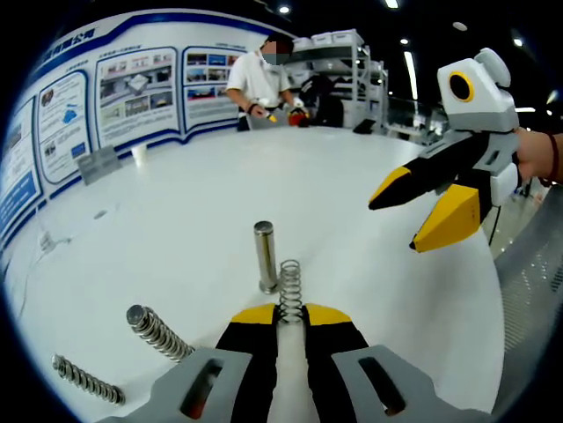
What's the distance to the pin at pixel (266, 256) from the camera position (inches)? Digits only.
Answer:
4.5
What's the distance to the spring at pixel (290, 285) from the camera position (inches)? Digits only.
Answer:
5.1
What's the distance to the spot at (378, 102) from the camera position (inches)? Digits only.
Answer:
97.5
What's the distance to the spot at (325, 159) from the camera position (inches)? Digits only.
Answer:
18.2
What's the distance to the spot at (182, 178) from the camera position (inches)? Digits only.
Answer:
14.5
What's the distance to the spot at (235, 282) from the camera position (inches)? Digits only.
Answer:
5.6
